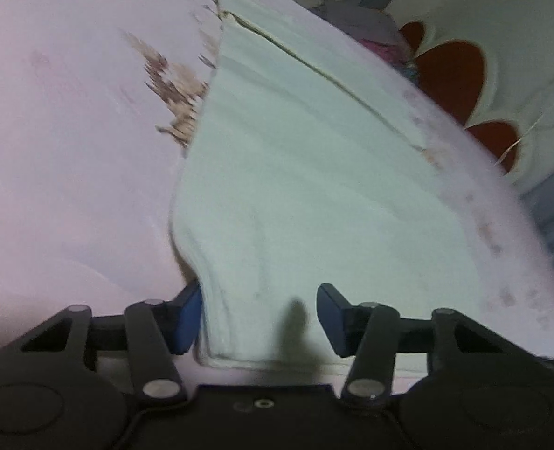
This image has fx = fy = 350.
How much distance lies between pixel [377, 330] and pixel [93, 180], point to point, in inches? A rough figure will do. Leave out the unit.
5
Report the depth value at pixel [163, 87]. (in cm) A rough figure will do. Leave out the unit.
20
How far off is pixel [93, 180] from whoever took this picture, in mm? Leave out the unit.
132
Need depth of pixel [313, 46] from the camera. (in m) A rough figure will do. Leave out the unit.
0.47
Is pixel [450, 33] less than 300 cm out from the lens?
yes
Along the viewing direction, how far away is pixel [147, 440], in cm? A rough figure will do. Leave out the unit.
5
